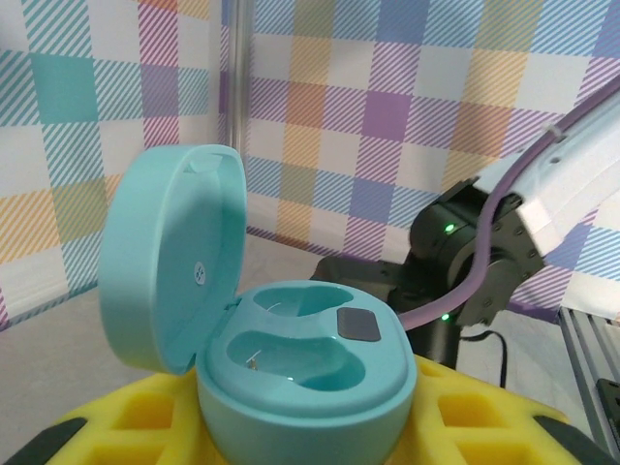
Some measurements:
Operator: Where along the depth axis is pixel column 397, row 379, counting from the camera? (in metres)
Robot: Close to 0.062 metres.
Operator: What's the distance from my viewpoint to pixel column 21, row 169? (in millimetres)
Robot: About 494 millimetres.
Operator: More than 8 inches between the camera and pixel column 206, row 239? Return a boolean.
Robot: false
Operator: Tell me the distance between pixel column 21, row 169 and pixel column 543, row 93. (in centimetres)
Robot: That's roughly 80.1 centimetres.
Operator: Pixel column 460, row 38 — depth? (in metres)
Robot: Approximately 0.659 metres.
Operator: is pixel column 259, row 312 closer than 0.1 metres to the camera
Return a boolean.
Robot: true
